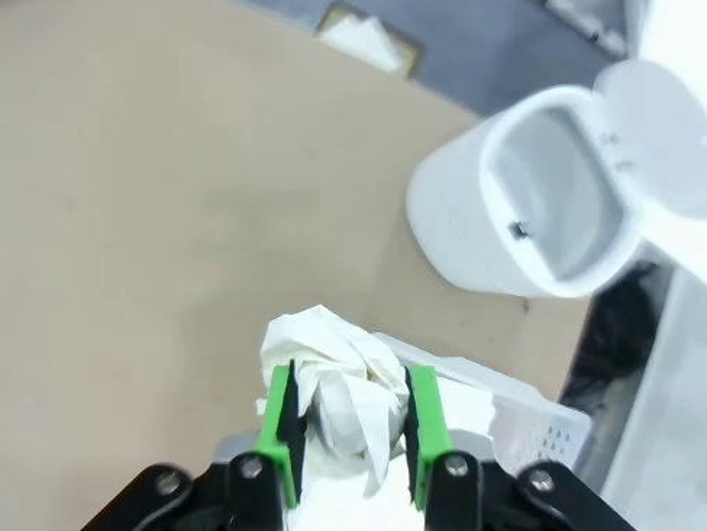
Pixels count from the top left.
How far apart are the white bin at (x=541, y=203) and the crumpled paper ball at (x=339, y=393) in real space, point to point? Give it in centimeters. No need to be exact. That's roughly 35 cm.
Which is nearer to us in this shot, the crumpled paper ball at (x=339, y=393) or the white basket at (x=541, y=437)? The crumpled paper ball is closest.
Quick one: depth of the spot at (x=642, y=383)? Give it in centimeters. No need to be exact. Maybe 148 cm.
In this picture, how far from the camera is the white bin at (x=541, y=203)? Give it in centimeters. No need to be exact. The white bin at (x=541, y=203) sits about 43 cm away.
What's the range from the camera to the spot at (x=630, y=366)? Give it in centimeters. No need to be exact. 145 cm, roughly.
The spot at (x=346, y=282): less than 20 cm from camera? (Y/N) N
